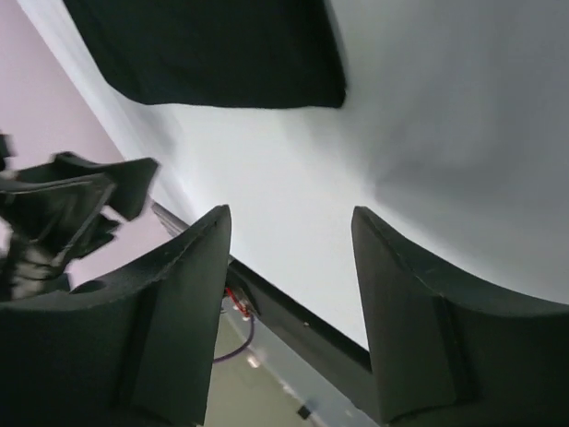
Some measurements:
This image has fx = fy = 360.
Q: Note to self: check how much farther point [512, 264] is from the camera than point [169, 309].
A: About 3.4 centimeters further away.
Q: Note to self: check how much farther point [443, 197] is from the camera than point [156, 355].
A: About 4.5 centimeters further away.
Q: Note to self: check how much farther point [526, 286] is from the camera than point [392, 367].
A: About 2.1 centimeters further away.
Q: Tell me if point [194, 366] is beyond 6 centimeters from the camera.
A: Yes.
